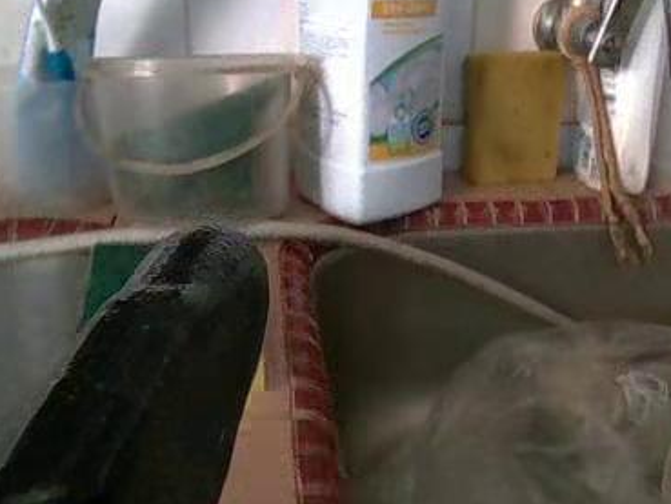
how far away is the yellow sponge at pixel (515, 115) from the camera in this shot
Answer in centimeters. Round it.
48 cm
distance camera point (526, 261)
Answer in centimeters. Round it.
46 cm
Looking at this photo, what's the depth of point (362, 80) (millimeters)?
398 mm
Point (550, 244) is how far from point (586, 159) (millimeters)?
75 mm
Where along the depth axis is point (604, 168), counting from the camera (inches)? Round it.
19 in
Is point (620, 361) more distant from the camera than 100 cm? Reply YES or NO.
NO
